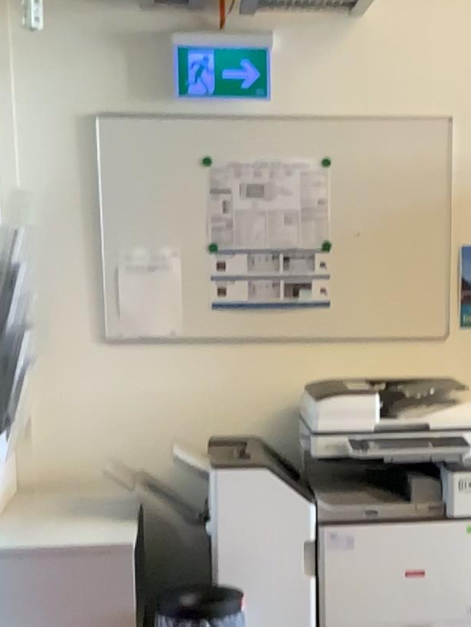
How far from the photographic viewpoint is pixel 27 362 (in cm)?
433

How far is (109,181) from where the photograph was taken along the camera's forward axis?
14.1ft

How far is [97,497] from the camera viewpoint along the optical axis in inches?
160

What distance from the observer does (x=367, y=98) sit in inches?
171

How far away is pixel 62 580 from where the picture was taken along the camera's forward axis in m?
3.48

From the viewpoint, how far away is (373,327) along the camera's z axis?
14.4ft

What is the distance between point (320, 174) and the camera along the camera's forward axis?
432 cm

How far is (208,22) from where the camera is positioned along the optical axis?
4.37 meters

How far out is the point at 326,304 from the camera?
436 centimetres
